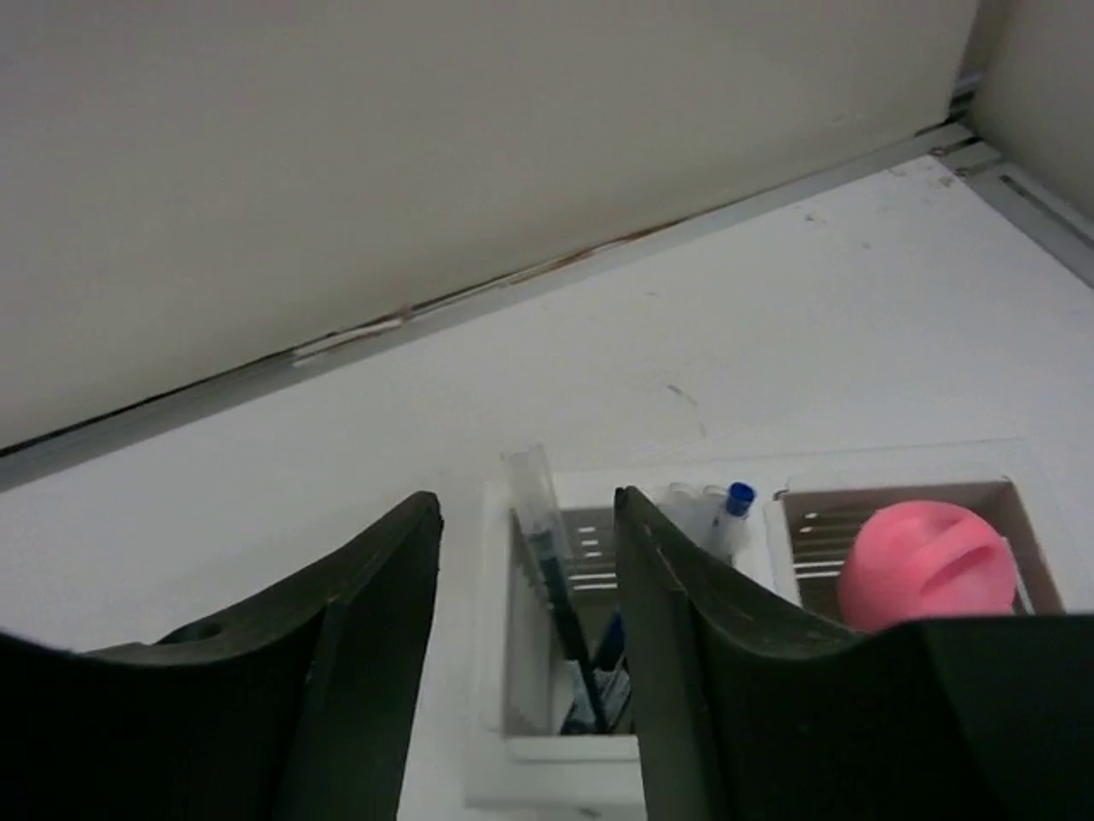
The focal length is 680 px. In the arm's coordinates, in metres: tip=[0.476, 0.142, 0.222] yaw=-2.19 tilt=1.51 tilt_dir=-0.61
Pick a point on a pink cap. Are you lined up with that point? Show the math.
Pink cap: at (925, 560)
Going straight down, the gripper lands at: (606, 711)
Gap right in the picture ≈ 0.095 m
Gap up in the picture ≈ -0.001 m
Picture right, in the arm's axes = (cos(yaw), sin(yaw)) = (cos(-2.19), sin(-2.19)) = (-0.580, -0.814)
Picture up, in the arm's axes = (-sin(yaw), cos(yaw)) = (0.814, -0.580)
Move = gap right × picture right + gap up × picture up = 0.095 × (-0.580, -0.814) + (-0.001) × (0.814, -0.580) = (-0.056, -0.077) m
Target = tip + move = (0.476, 0.142) + (-0.056, -0.077) = (0.420, 0.065) m
Distance to move = √((-0.056)² + (-0.077)²) = 0.095 m
Lined up (within 0.02 m)? 0.095 ≥ 0.02, so no
